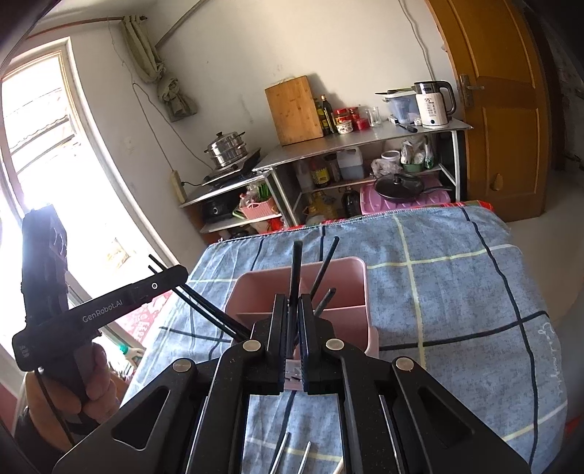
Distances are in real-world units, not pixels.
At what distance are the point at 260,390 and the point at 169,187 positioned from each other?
63.16 inches

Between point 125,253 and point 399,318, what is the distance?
443.2cm

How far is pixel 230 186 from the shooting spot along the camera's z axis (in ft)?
4.128

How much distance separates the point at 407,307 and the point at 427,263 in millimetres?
100

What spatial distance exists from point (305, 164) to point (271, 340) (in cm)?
147.6

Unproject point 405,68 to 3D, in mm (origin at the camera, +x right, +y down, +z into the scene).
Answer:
(720, -1108, 942)

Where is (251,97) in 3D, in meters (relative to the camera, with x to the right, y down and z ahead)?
(-0.277, -1.044, 1.327)

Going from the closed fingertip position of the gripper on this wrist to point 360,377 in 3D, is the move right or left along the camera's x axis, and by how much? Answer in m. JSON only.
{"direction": "right", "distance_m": 0.021}

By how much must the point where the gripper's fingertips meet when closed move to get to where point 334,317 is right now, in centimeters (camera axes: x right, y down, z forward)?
(4.1, 3.4, 7.8)

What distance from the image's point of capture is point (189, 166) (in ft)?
4.993

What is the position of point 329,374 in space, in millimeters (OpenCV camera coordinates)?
(13, 45, 67)

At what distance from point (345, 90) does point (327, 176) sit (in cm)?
61.1

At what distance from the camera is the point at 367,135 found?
1055 mm

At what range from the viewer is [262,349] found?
76mm

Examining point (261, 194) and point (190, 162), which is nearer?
point (261, 194)

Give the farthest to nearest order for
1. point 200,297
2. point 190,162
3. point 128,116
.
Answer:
point 190,162 → point 128,116 → point 200,297

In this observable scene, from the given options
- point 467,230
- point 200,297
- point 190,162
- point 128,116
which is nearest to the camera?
point 200,297

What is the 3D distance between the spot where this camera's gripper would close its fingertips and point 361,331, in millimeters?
119

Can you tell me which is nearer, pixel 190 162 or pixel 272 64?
pixel 272 64

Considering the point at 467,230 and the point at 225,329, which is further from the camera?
the point at 467,230

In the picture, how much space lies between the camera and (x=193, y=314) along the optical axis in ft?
1.478

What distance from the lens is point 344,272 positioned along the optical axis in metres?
0.230

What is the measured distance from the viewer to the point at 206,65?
46.65 inches

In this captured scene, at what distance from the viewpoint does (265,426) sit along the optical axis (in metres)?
0.223

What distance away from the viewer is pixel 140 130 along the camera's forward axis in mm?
1110

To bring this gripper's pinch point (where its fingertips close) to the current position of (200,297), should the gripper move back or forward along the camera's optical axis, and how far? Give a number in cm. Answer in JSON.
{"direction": "forward", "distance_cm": 9.0}

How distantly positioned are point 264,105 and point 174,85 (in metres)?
0.756
